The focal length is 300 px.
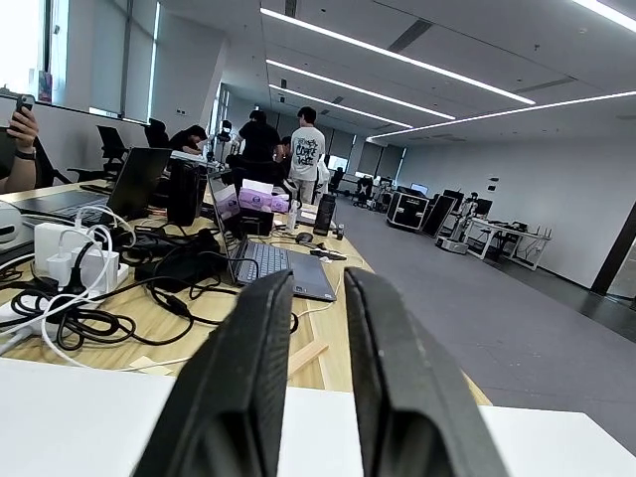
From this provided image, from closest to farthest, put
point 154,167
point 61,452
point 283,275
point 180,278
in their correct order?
point 283,275, point 61,452, point 180,278, point 154,167

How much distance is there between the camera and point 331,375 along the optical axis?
0.475 metres

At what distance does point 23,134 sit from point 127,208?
16.03 inches

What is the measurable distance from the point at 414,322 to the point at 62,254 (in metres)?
0.583

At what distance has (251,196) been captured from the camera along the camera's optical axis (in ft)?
3.588

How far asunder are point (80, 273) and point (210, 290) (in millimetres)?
225

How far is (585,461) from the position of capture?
1.349ft

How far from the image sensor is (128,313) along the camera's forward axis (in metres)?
0.496

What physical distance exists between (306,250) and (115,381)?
78.7cm

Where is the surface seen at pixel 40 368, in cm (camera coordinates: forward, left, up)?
(34.3, 31.8, -12.8)

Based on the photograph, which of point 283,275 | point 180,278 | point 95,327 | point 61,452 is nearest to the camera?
point 283,275

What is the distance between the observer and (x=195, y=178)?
1.021 meters

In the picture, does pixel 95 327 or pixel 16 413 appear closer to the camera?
pixel 16 413

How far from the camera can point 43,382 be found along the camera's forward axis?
0.328m

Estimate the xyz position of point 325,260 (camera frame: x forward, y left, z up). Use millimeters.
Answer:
(1034, -28, -15)

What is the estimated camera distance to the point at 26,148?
3.176ft

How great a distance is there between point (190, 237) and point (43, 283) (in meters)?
0.405

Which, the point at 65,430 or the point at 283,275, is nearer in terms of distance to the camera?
the point at 283,275

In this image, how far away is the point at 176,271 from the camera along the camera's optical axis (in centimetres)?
62.7

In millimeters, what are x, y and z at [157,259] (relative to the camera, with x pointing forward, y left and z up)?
(684, 362, -7)

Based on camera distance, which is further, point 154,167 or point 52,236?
point 154,167

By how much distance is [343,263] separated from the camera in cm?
105.2

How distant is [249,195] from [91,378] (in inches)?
32.51
